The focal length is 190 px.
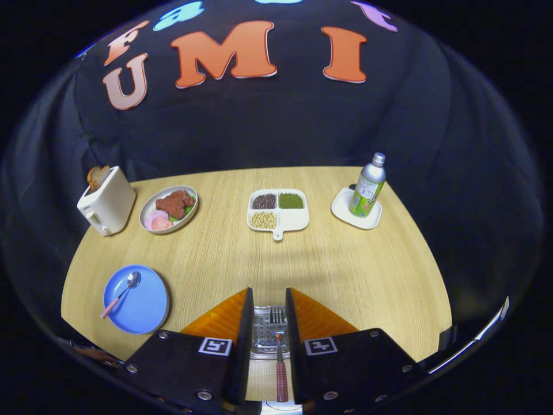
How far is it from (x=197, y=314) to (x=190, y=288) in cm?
7.2

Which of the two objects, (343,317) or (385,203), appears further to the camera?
(385,203)

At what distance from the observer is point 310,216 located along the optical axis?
0.48 m

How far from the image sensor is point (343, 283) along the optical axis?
1.114ft

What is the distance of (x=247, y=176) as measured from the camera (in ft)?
2.10

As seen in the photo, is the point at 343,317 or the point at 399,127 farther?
the point at 399,127

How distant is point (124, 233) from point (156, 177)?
0.45 meters

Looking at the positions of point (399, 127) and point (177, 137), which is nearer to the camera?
point (399, 127)

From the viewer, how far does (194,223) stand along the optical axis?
0.49 m

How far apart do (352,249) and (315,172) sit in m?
0.35

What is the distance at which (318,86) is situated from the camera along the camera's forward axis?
484 millimetres

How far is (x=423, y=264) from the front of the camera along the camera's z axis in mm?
341

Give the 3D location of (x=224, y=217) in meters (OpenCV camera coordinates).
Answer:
(-0.142, 0.031, 0.499)

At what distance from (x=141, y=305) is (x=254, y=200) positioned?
0.44 m

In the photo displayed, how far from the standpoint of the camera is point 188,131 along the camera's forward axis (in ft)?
2.04

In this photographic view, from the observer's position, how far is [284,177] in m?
0.63

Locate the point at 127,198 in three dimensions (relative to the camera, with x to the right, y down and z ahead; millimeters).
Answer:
(-532, -44, 523)

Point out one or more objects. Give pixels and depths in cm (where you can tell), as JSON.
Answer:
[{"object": "round blue plate", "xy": [139, 300], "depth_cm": 29.9}, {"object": "perforated metal cutlery holder", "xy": [262, 334]}, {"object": "light wooden desk", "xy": [300, 265], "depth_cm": 38.1}, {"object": "pink-red handle", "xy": [281, 382]}]
